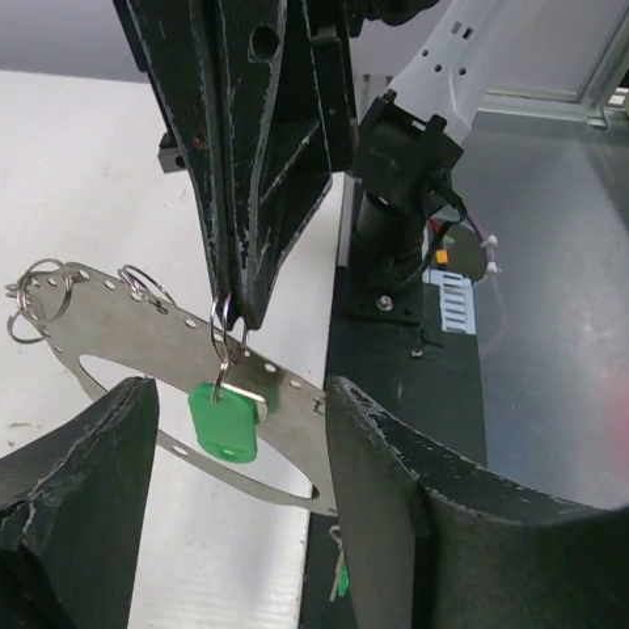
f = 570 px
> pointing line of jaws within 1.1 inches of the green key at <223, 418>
no
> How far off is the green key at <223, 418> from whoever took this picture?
approximately 8.1 inches
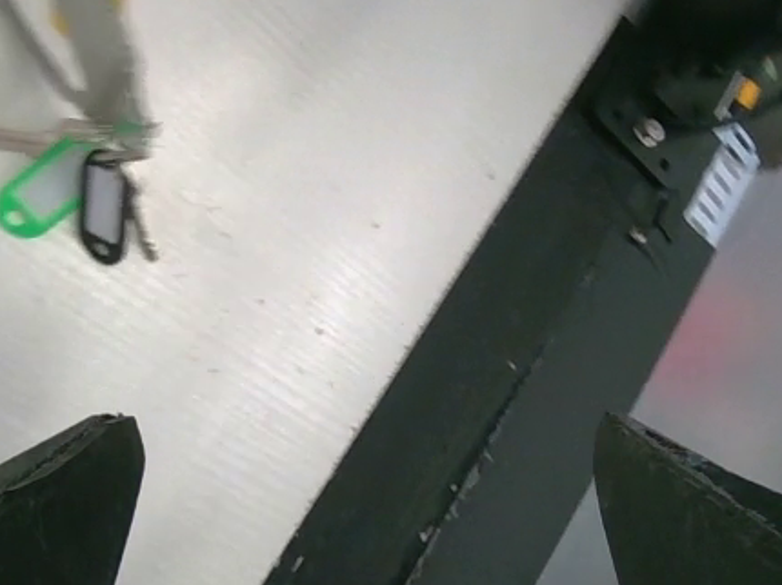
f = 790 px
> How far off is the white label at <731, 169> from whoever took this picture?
approximately 17.7 inches
